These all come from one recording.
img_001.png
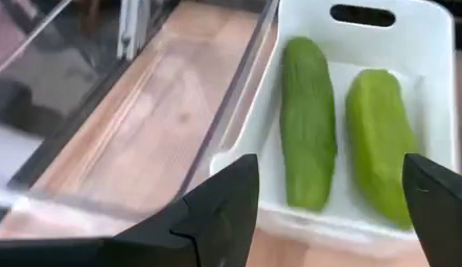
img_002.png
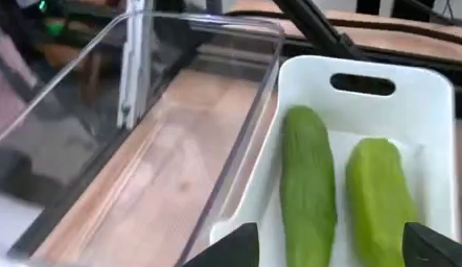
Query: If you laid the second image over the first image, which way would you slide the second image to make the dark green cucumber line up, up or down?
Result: Up
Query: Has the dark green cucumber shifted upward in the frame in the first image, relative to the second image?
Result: Yes
